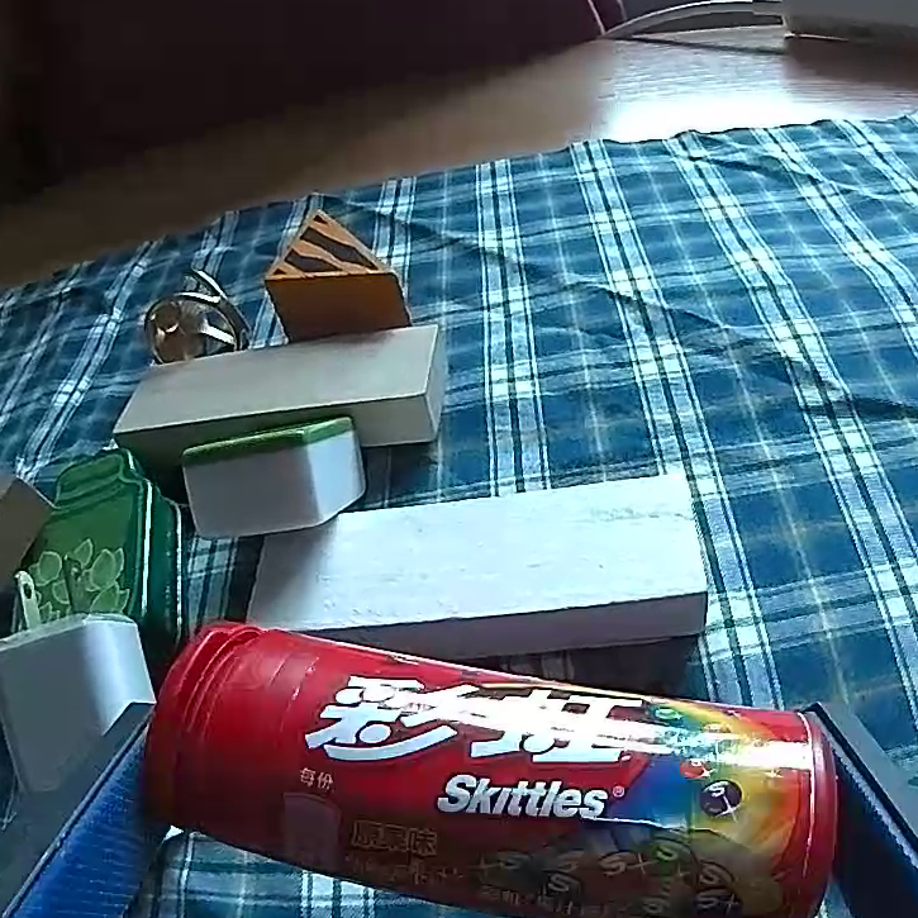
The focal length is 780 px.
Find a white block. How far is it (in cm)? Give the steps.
Location: (589, 566)
Endpoints: (250, 608), (701, 552)
Apparent size = sqrt((701 - 250)**2 + (608 - 552)**2) = 454 px
Actual size ~ 9.1 cm
Distance = focal length * actual size / apparent size = 780 * 9.1 / 454 = 15.6 cm
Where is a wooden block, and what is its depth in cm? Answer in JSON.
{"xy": [329, 285], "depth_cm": 21.0}
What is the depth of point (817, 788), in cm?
8.3
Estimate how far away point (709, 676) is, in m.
0.140
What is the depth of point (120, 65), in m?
0.445
